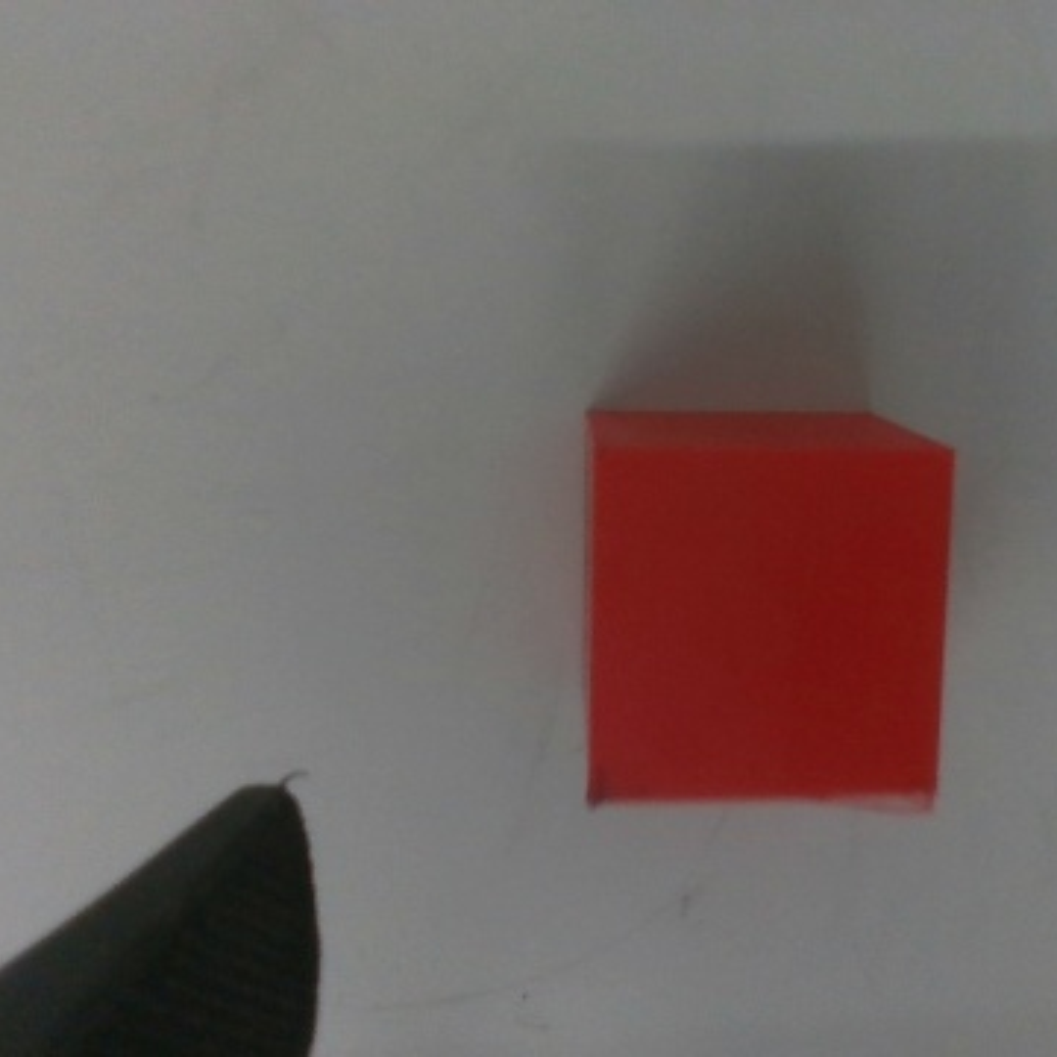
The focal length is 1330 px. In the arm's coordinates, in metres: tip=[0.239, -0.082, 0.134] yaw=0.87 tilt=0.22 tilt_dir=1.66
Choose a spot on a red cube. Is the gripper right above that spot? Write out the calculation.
Red cube: at (764, 603)
Where the gripper would land: (642, 689)
Gap right in the picture ≈ 0.016 m
Gap up in the picture ≈ 0.011 m
Picture right, in the arm's axes = (cos(yaw), sin(yaw)) = (cos(0.87), sin(0.87)) = (0.645, 0.764)
Picture up, in the arm's axes = (-sin(yaw), cos(yaw)) = (-0.764, 0.645)
Move = gap right × picture right + gap up × picture up = 0.016 × (0.645, 0.764) + 0.011 × (-0.764, 0.645) = (0.002, 0.019) m
Goal = tip + move = (0.239, -0.082) + (0.002, 0.019) = (0.241, -0.063) m
Length of the move = √(0.002² + 0.019²) = 0.019 m
Lined up (within 0.02 m)? 0.019 < 0.02, so yes
